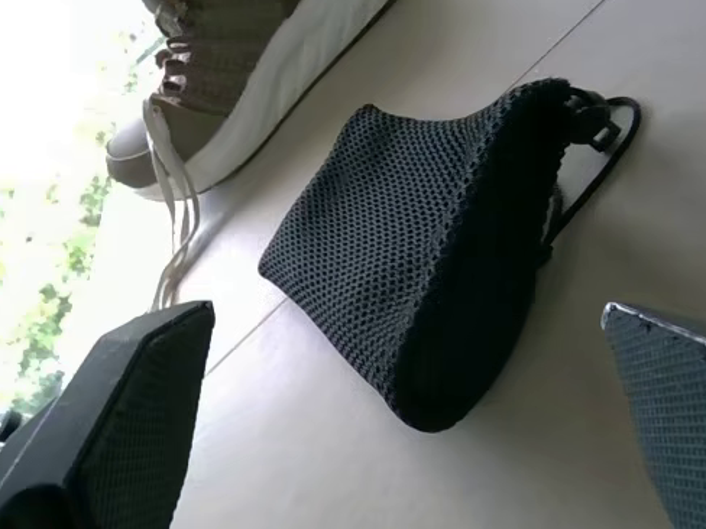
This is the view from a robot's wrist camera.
Tell me how much more distant point [305, 386] is than point [632, 376].
My estimate is 4.5 inches.
Between point [155, 320] and point [175, 259], which is further from where the shot was taken?
Point [175, 259] sits farther back.
Is distance camera to point [533, 323] smaller than 10 inches? Reply YES or NO.
YES
